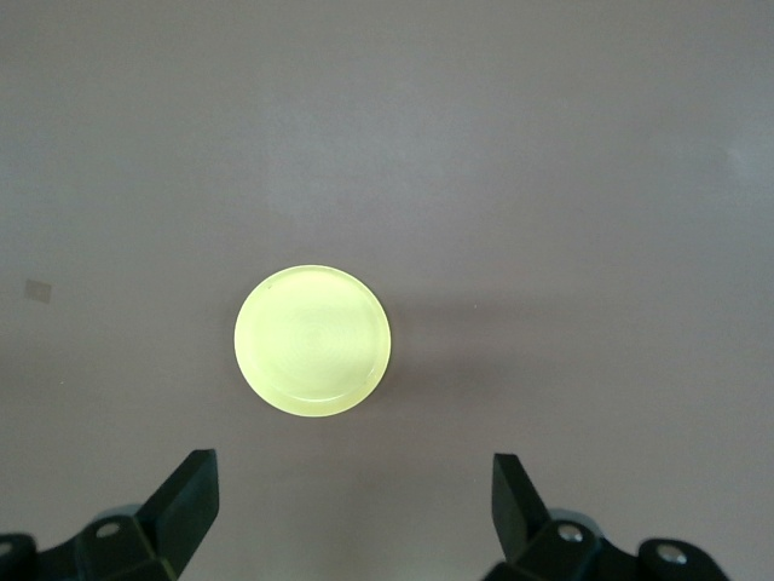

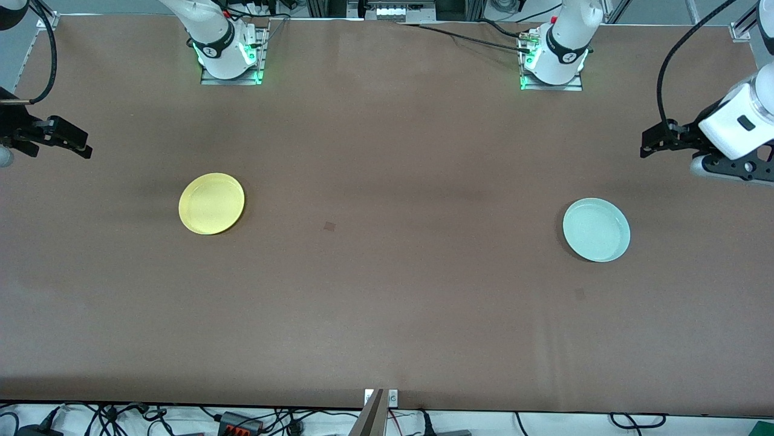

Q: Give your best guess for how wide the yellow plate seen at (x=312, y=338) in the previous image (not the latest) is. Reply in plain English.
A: Approximately 7.4 inches.
